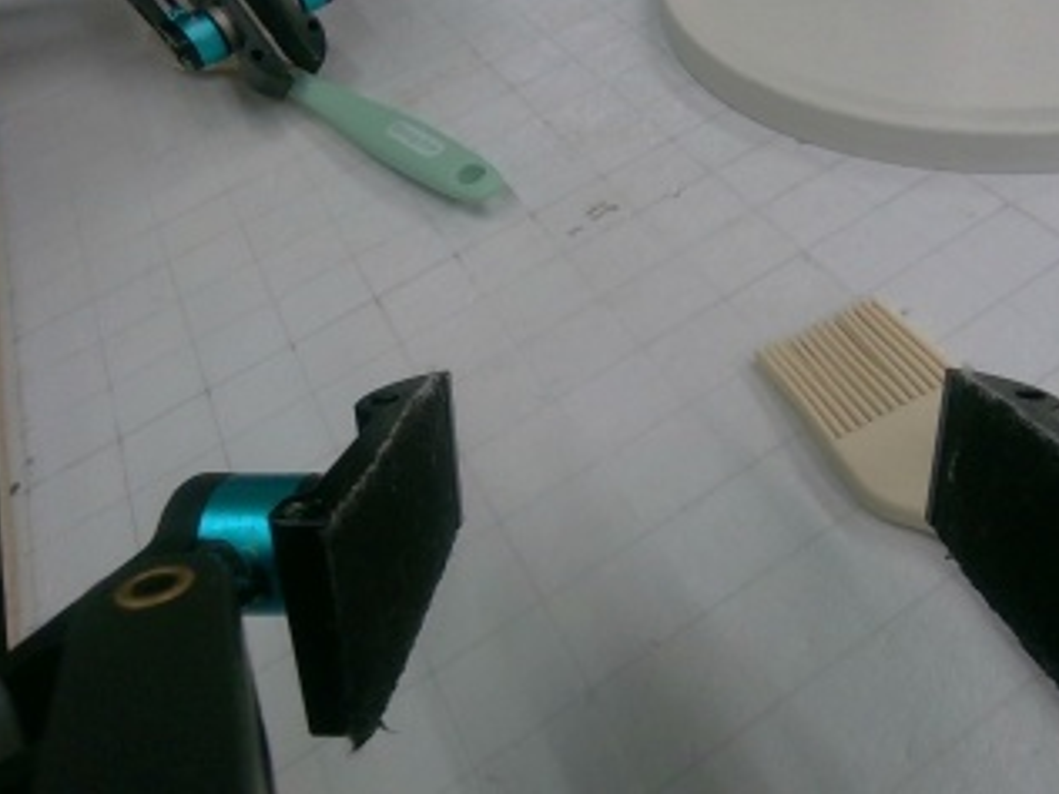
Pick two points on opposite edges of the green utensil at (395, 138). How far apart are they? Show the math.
Actual size ≈ 1.7 cm
Opposite edges: (382, 163), (408, 116)
Size in the image = √((408 - 382)² + (163 - 116)²) = 54 px
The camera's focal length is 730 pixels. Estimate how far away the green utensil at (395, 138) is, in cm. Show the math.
Distance from the camera = focal length · actual size / size in the image = 730 · 1.7 / 54 = 23.0 cm
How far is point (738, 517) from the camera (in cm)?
14.2
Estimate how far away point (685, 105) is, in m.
0.218
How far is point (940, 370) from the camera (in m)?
0.145
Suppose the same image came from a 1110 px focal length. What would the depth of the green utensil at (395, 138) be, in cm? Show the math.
Distance from the camera = focal length · actual size / size in the image = 1110 · 1.7 / 54 = 34.9 cm
